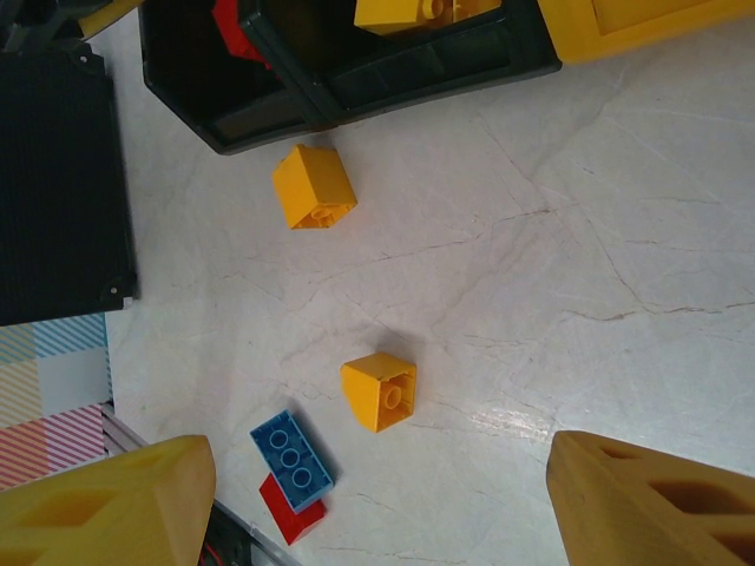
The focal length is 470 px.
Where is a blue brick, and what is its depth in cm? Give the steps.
Pixel: (302, 478)
Endpoints: (266, 421), (316, 500)
Span in the image = sqrt((316 - 266)^2 + (500 - 421)^2) = 93 px
Physical span: about 6.6 cm
Depth = focal length * physical span / span in the image = 470 * 6.6 / 93 = 33.4 cm
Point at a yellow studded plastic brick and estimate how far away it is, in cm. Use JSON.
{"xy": [313, 188], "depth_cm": 26.3}
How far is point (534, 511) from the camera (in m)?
0.224
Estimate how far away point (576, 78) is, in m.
0.189
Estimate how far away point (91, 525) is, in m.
0.060
